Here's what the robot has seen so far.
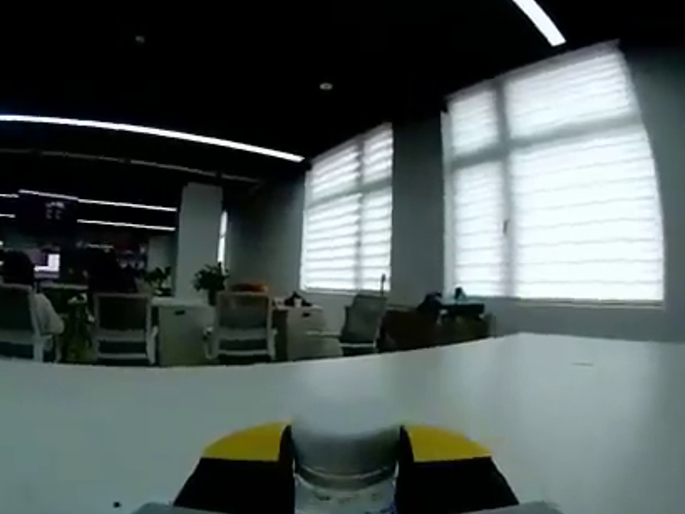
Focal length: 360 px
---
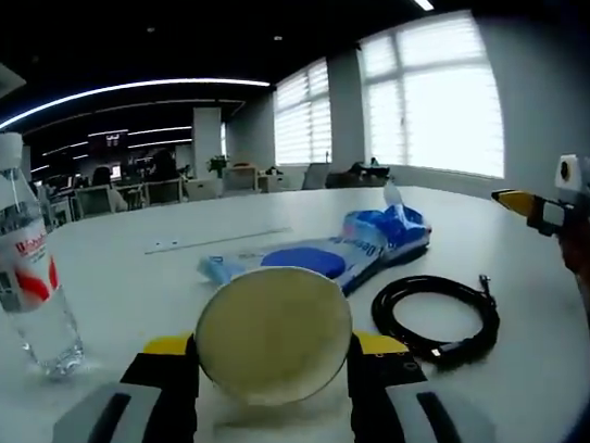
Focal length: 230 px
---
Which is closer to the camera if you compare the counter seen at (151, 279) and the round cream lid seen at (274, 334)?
the round cream lid
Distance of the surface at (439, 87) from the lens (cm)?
169.6 centimetres
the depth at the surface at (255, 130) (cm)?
535.2 centimetres
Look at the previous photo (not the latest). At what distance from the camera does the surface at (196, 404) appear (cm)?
56.1 centimetres
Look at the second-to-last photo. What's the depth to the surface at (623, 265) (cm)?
184.0 centimetres
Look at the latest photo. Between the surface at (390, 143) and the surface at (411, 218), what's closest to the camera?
the surface at (411, 218)
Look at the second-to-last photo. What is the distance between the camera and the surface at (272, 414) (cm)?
55.9 centimetres
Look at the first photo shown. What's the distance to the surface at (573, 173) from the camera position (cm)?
221.3 centimetres
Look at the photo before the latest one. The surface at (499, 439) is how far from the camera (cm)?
44.4 centimetres
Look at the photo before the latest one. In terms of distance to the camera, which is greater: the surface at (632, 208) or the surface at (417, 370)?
the surface at (632, 208)
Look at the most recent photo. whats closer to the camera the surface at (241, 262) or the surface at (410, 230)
the surface at (241, 262)
